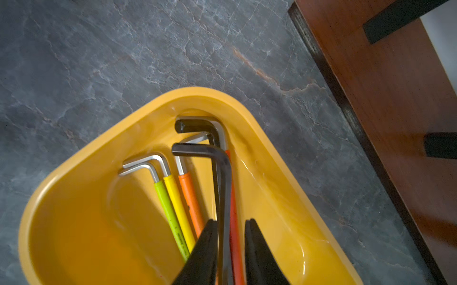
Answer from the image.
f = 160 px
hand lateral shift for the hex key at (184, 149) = Left by 3.8 cm
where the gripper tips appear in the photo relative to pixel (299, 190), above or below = Below
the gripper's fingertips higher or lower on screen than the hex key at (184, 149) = Lower
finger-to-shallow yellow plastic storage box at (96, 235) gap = 11.8 cm
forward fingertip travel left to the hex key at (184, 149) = 5.4 cm
